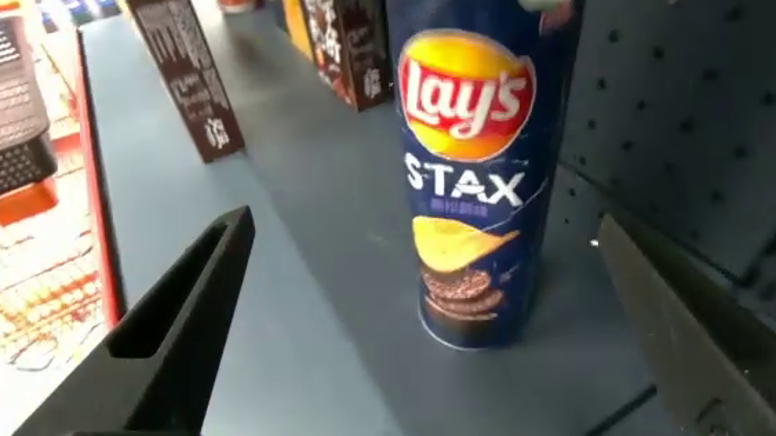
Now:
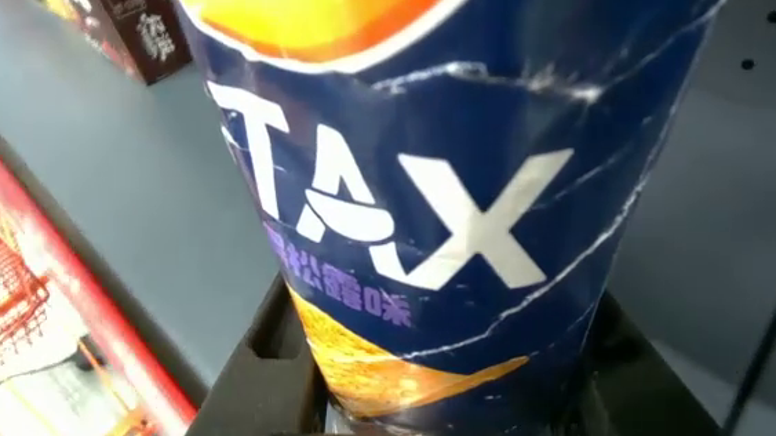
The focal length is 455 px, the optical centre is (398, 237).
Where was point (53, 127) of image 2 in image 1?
[145, 172]
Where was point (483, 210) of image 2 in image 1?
moved
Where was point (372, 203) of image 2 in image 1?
moved
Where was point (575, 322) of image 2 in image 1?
on the gripper
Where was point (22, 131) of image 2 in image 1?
[127, 170]
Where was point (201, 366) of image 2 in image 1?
hidden
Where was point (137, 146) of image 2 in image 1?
[188, 204]
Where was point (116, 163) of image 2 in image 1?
[170, 214]
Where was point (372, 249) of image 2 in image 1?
moved
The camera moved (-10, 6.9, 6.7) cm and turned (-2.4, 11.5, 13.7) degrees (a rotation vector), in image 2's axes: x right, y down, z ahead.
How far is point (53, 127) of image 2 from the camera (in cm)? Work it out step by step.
Match in image 1: (145, 172)
Lens distortion: small
Without the rotation = (145, 172) rotated by (2.4, -11.5, -13.7) degrees = (-5, 225)
Parallax in y = 225 - 127 = 98 px
Pixels from centre = 225 - 237 = -12 px
Depth = (focal length × move down - pixels from centre × move ahead) / parallax = (455 × 6.9 - (-12) × 6.7) / 98 = (3139.5 - (-80.4)) / 98 = 3219.9 / 98 = 32.9 cm
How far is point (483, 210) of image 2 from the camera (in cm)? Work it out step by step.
Match in image 1: it moved, so can't triangulate
Estimated depth ≈ 4.6 cm
